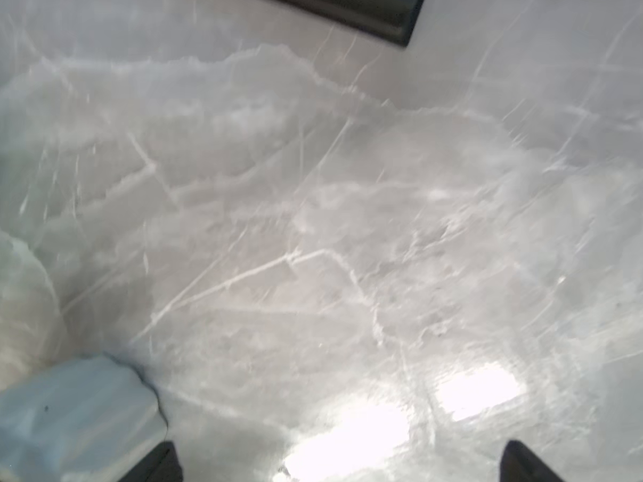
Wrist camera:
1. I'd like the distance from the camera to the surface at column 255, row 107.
~20.3 centimeters.
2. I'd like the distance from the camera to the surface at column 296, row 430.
~20.9 centimeters.
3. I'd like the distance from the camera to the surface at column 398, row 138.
~19.0 centimeters.
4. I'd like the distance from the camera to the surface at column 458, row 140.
~18.5 centimeters.
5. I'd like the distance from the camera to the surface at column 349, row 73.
~19.3 centimeters.
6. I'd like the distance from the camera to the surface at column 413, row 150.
~18.9 centimeters.
